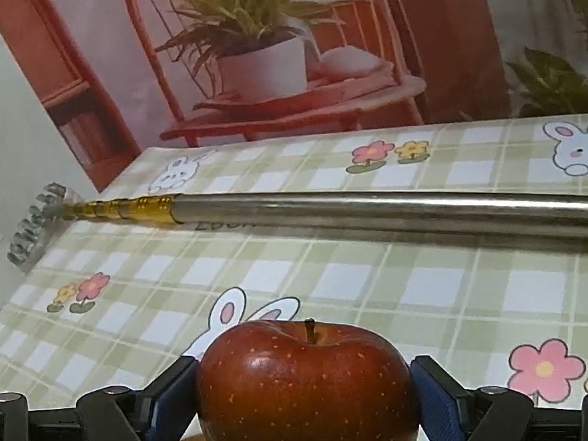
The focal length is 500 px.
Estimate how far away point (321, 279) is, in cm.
35.4
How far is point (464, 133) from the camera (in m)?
0.433
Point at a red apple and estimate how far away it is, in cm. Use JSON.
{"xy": [308, 411], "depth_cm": 11.2}
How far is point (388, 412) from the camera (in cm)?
11.6
